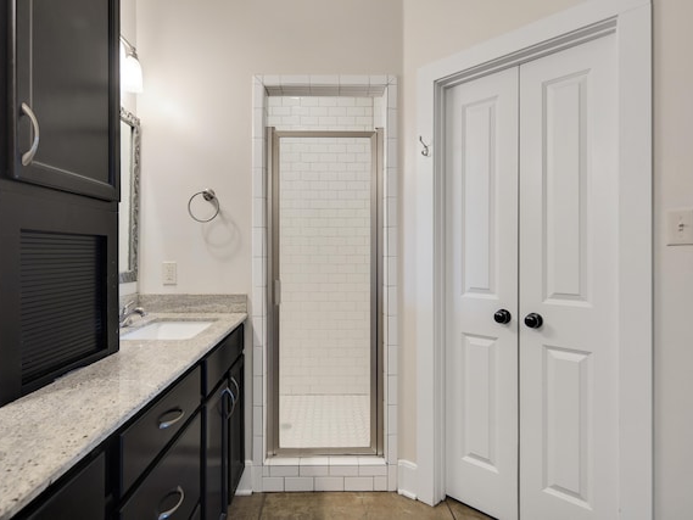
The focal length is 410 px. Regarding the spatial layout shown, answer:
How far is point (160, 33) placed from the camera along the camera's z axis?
2.08 meters

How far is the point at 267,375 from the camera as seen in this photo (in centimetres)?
216

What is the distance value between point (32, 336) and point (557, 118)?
188cm

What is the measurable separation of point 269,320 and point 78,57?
57.2 inches

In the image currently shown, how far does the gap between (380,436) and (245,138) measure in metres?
1.74

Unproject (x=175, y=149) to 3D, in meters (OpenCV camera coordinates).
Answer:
(-0.88, -0.57, 2.09)

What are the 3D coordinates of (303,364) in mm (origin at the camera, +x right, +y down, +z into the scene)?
(-326, 798, 3118)

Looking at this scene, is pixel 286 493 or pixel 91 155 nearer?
pixel 91 155

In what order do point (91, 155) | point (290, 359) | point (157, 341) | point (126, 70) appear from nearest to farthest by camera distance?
point (91, 155) < point (157, 341) < point (126, 70) < point (290, 359)

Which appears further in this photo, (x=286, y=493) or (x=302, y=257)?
(x=302, y=257)

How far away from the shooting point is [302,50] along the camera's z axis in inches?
83.0

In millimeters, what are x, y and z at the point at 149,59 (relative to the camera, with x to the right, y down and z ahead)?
(-1016, -1033, 2084)

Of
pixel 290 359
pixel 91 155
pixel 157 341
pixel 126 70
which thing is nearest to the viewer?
pixel 91 155

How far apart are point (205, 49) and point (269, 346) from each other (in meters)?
1.58

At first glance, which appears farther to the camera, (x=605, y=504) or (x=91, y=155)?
(x=605, y=504)

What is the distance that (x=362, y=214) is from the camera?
3.10 metres

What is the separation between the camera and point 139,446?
912 mm

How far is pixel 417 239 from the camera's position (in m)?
2.00

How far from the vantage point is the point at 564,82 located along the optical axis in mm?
1651

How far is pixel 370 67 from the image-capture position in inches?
82.8

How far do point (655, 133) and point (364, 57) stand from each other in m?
1.32

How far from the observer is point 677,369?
1.35 metres

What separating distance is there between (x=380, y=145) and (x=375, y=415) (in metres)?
1.50
